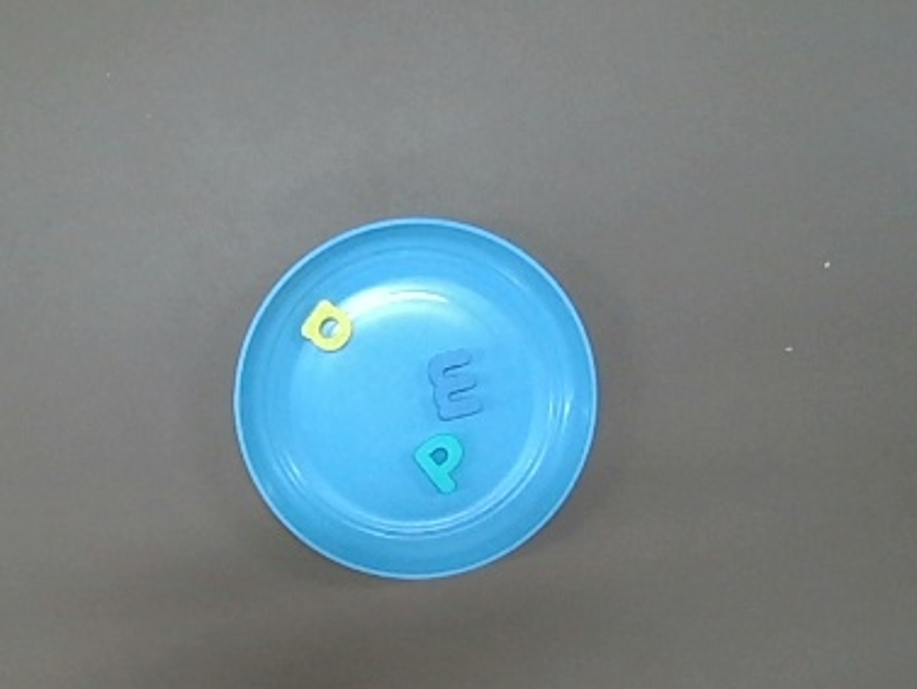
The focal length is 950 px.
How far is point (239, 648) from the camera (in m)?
0.558
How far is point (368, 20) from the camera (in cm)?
51.6
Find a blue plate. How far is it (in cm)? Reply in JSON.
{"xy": [417, 381], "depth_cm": 53.1}
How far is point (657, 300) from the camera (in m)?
0.530
